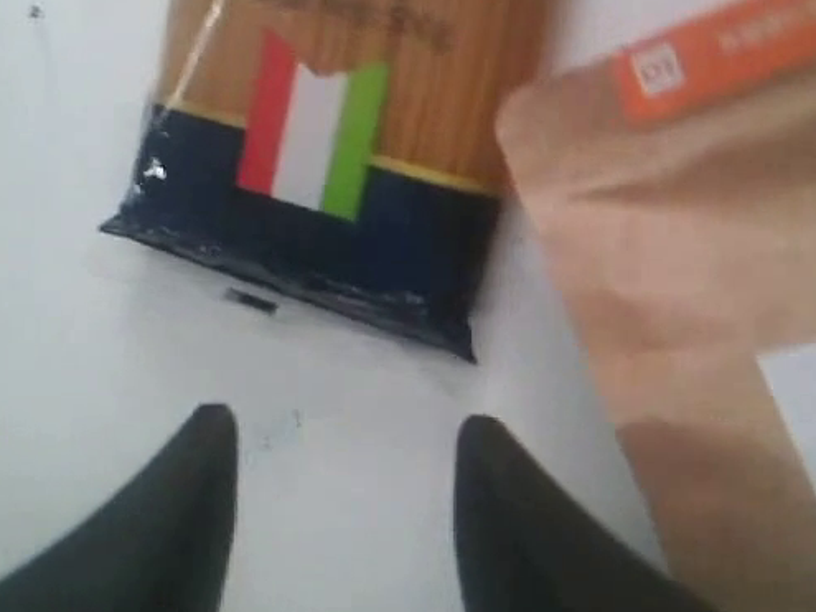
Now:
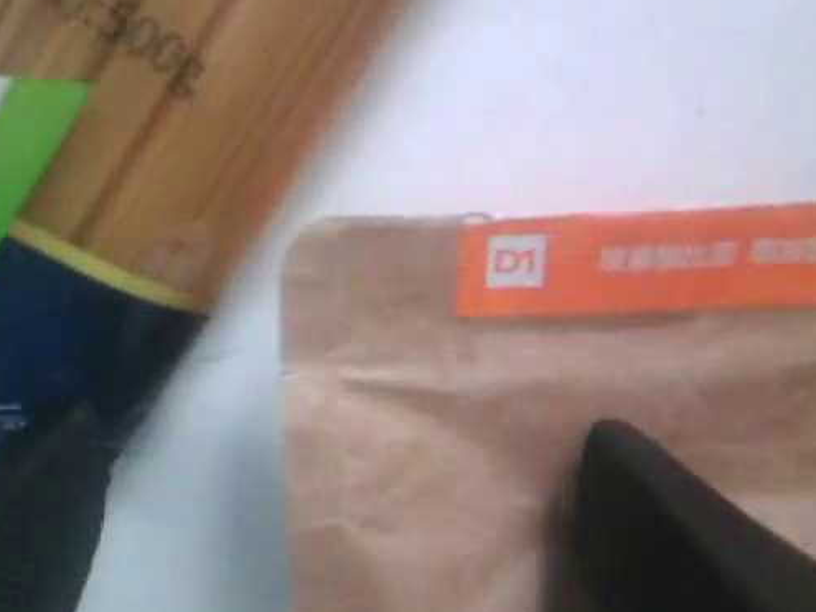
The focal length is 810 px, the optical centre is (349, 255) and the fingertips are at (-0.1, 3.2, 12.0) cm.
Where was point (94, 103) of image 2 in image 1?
[395, 71]
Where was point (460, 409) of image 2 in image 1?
[661, 191]
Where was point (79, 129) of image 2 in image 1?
[392, 90]
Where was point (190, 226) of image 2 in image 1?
[472, 134]
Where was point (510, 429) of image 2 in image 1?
[702, 193]
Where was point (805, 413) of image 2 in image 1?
out of view
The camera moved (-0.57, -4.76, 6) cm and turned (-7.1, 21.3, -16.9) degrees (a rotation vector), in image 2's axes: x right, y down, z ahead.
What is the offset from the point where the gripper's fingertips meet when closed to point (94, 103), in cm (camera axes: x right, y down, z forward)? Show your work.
Same point in image 1: (395, 71)
Lens distortion: small
Without the rotation = (395, 71) rotated by (7.1, -21.3, 16.9) degrees = (158, -70)
Disparity in y = -70 − 103 = -173 px
Pixels from centre = -70 − 255 = -325 px
Depth = (focal length × move down − pixels from centre × move ahead) / disparity = (810 × (-4.76) − (-325) × 6) / (-173) = (-3855.6 − (-1950)) / (-173) = -1905.6 / (-173) = 11.0 cm
Right of the camera = (x − centre x) × depth / focal length = (94 − 349) × 11.0 / 810 = -3.5 cm
Down from the camera = (y − centre y) × depth / focal length = (103 − 255) × 11.0 / 810 = -2.1 cm
Offset = (right, down, depth) − fingertips = (-3.5, -2.1, 11.0) − (-0.1, 3.2, 12.0) = (-3.4, -5.3, -1.0) cm
Between the fingers? no
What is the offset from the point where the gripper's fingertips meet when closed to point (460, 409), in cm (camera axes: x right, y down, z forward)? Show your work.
Same point in image 1: (661, 191)
Lens distortion: small
Without the rotation = (661, 191) rotated by (7.1, -21.3, 16.9) degrees = (370, 143)
Disparity in y = 143 − 409 = -266 px
Pixels from centre = 143 − 255 = -112 px
Depth = (focal length × move down − pixels from centre × move ahead) / disparity = (810 × (-4.76) − (-112) × 6) / (-266) = (-3855.6 − (-672)) / (-266) = -3183.6 / (-266) = 12.0 cm
Right of the camera = (x − centre x) × depth / focal length = (460 − 349) × 12.0 / 810 = 1.6 cm
Down from the camera = (y − centre y) × depth / focal length = (409 − 255) × 12.0 / 810 = 2.3 cm
Offset = (right, down, depth) − fingertips = (1.6, 2.3, 12.0) − (-0.1, 3.2, 12.0) = (1.7, -0.9, 0.0) cm
Between the fingers? yes
